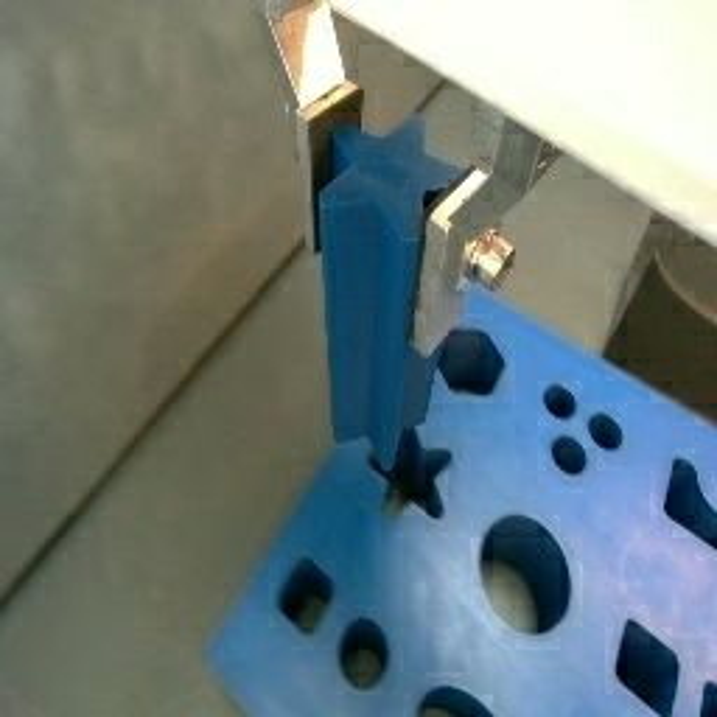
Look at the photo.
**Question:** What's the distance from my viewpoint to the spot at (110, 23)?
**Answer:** ~30.3 cm

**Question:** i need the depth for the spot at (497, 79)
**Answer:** ~7.5 cm

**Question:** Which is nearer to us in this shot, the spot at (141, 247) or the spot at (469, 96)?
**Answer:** The spot at (141, 247)

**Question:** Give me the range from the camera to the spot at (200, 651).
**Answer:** ~24.3 cm

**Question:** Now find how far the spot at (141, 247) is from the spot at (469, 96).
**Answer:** ~39.5 cm

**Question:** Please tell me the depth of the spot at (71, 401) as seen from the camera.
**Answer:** ~27.9 cm

